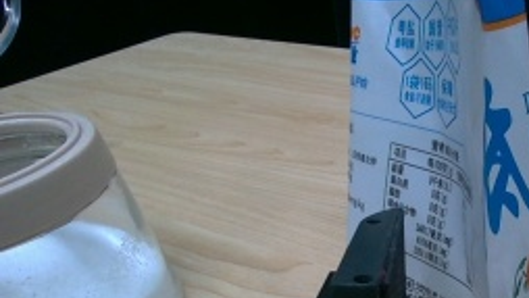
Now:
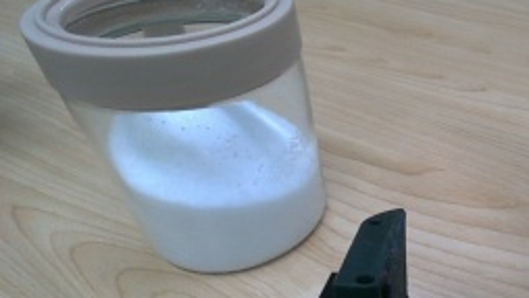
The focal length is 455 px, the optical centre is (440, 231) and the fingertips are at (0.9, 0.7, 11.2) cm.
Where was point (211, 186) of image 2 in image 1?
out of view
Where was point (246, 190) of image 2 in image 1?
out of view
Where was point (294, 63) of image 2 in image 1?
[112, 180]
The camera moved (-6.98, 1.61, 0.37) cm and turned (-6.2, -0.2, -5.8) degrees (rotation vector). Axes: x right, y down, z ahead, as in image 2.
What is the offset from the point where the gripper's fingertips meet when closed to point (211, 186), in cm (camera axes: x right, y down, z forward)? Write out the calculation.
In image 1: out of view, so can't triangulate
Estimated depth ≈ 15.5 cm
Right of the camera = (x − centre x) × depth / focal length = (211 − 440) × 15.5 / 455 = -7.8 cm
Down from the camera = (y − centre y) × depth / focal length = (186 − 231) × 15.5 / 455 = -1.5 cm
Offset = (right, down, depth) − fingertips = (-7.8, -1.5, 15.5) − (0.9, 0.7, 11.2) = (-8.7, -2.2, 4.3) cm
Would the fingertips close on that exact spot? no
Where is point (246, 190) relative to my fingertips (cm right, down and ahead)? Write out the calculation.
In image 1: out of view, so can't triangulate
Estimated depth ≈ 16.2 cm
Right of the camera = (x − centre x) × depth / focal length = (246 − 440) × 16.2 / 455 = -6.9 cm
Down from the camera = (y − centre y) × depth / focal length = (190 − 231) × 16.2 / 455 = -1.5 cm
Offset = (right, down, depth) − fingertips = (-6.9, -1.5, 16.2) − (0.9, 0.7, 11.2) = (-7.8, -2.2, 5.0) cm
Would the fingertips close on that exact spot? no
